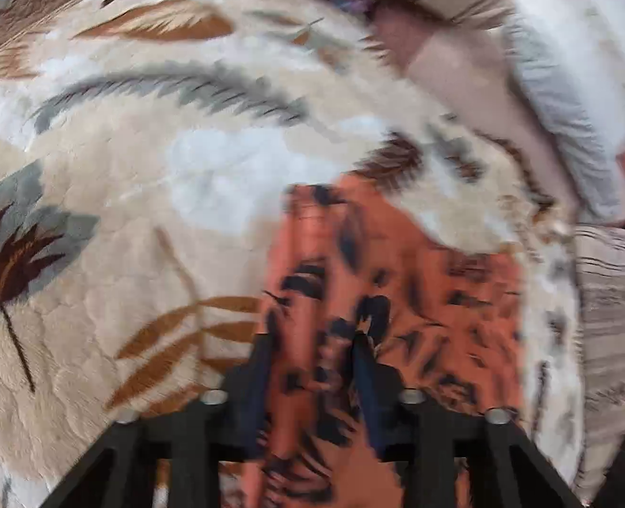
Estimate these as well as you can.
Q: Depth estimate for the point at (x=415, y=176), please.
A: 28.8 cm
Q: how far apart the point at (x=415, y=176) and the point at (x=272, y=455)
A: 28.1 cm
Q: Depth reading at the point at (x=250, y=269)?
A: 15.8 cm
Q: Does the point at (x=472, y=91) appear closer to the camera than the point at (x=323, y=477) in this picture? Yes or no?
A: No
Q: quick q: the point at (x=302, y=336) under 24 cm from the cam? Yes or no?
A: Yes
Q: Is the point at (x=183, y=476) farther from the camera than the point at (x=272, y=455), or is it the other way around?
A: The point at (x=272, y=455)
